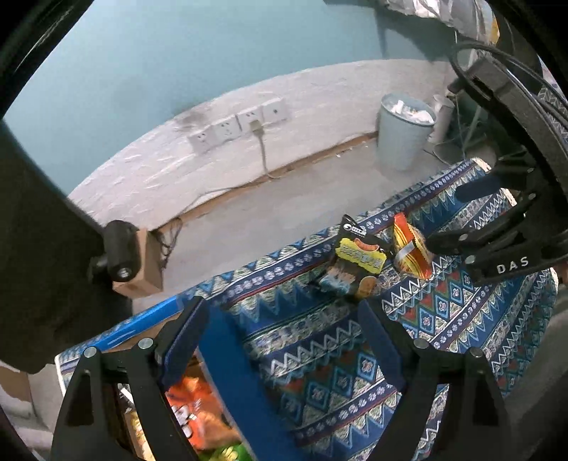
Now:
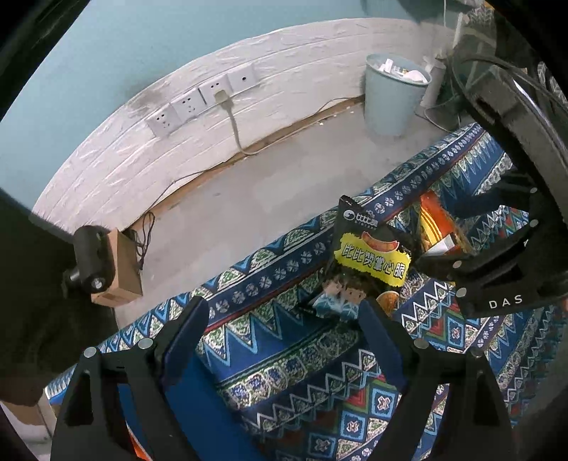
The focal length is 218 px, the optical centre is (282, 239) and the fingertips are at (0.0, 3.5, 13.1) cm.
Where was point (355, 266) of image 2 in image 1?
[348, 258]
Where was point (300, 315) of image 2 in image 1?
[309, 292]
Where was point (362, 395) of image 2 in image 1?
[350, 356]
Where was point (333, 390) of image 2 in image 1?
[329, 349]
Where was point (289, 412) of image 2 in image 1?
[296, 362]
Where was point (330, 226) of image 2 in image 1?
[335, 234]
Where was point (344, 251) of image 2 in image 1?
[342, 249]
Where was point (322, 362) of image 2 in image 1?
[322, 326]
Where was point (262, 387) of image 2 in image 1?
[279, 340]
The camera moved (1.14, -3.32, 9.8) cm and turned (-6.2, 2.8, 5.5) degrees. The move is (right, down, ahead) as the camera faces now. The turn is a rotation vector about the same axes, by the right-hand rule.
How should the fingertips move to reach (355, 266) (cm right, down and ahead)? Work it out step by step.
In image 1: (348, 258)
Lens distortion: small
With the camera's turn undone = (348, 258) rotated by (6.2, -2.8, -5.5) degrees = (337, 228)
Parallax in y = 228 - 266 = -38 px
Pixels from centre = 228 - 239 = -11 px
Depth = (focal length · move down - pixels from centre · move ahead) / parallax = (218 · (-3.32) - (-11) · 9.8) / (-38) = (-723.76 - (-107.8)) / (-38) = -615.96 / (-38) = 16.2 cm
Right of the camera ≈ 5.6 cm
Down from the camera ≈ 2.1 cm
Offset = (right, down, depth) - fingertips = (5.6, 2.1, 16.2) - (0.0, 3.5, 13.1) = (5.6, -1.4, 3.1) cm
Between the fingers? no
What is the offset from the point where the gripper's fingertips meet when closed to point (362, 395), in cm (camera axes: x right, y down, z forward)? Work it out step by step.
In image 1: (350, 356)
Lens distortion: too large to triangulate
Depth by eye ≈ 15.3 cm
Right of the camera ≈ 7.3 cm
Down from the camera ≈ 14.5 cm
Offset = (right, down, depth) - fingertips = (7.3, 14.5, 15.3) - (0.0, 3.5, 13.1) = (7.3, 11.0, 2.2) cm
Between the fingers? no
